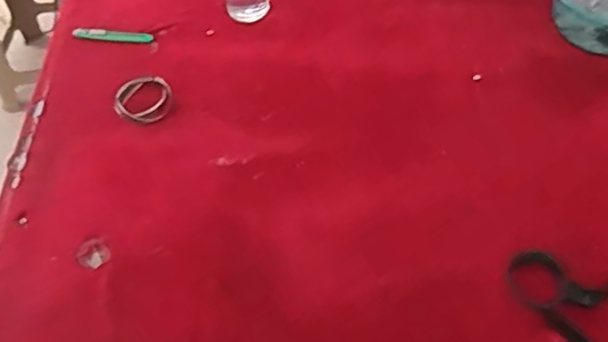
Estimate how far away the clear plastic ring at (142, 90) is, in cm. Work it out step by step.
Edges: (113, 99), (172, 99)
Real size parallel to the image plane ≈ 8.1 cm
Apparent size = 172 − 113 = 59 px
Focal length ≈ 600 px
Distance from the camera = focal length × real size ÷ apparent size = 600 × 8.1 ÷ 59 = 82.4 cm
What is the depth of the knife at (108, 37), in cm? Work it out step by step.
Edges: (72, 33), (154, 39)
Real size parallel to the image plane ≈ 12.6 cm
Apparent size = √((154 − 72)² + (39 − 33)²) = 82 px
Distance from the camera = focal length × real size ÷ apparent size = 600 × 12.6 ÷ 82 = 92.2 cm
